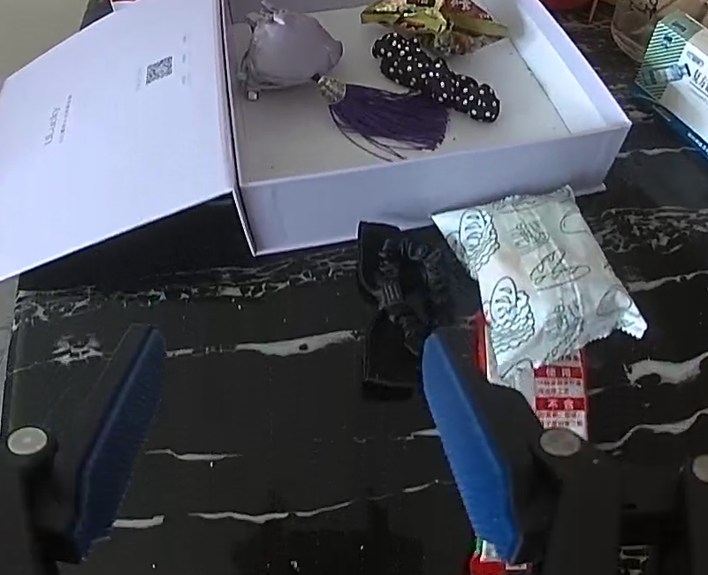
Nearer to camera: the surface at (358, 417), or the purple tassel near (393, 118)? Use a full sentence.

Checking the surface at (358, 417) against the purple tassel near (393, 118), the one with less depth is the surface at (358, 417).

Tell me how far into the scene the black dotted hair clip near (437, 78) sits, measured from the camera. In millimetres, please. A rough figure will do. Use a full sentence.

The camera is separated from the black dotted hair clip near (437, 78) by 337 mm.

Tell me the distance between the white-green packet near (537, 288) and the purple tassel near (393, 118). In millimetres, please. A rough figure will do. Use a full sentence.

The distance from the white-green packet near (537, 288) to the purple tassel near (393, 118) is 157 mm.

Estimate the camera's range to the white-green packet near (537, 288). In millimetres, please. A rough figure will do. Use a full sentence.

The z-distance from the camera to the white-green packet near (537, 288) is 245 mm.

Compared with the surface at (660, 495), is the open white box near (417, 183) closer to the camera?

no

What distance separates the red-white sachet near (554, 396) from the camera in millimetres? A rough figure will do. Use a full sentence.

The red-white sachet near (554, 396) is at a depth of 257 mm.

The black scrunchie near (400, 298) — depth in millimetres? A rough figure will do. Use a full sentence.

From the viewpoint of this photo, the black scrunchie near (400, 298) is 279 mm away.

